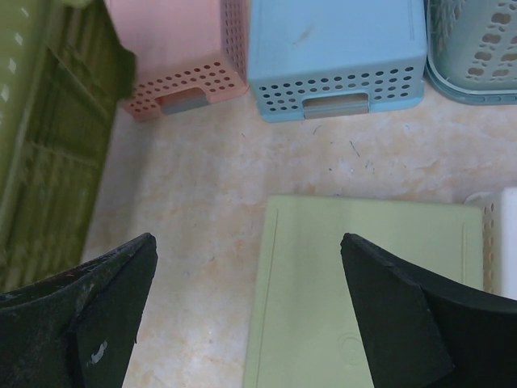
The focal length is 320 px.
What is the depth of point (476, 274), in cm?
25.3
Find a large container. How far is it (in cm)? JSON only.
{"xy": [67, 70], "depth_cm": 26.1}
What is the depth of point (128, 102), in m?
0.479
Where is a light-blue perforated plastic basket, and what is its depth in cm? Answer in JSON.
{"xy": [325, 58], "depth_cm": 33.9}
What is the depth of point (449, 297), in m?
0.074
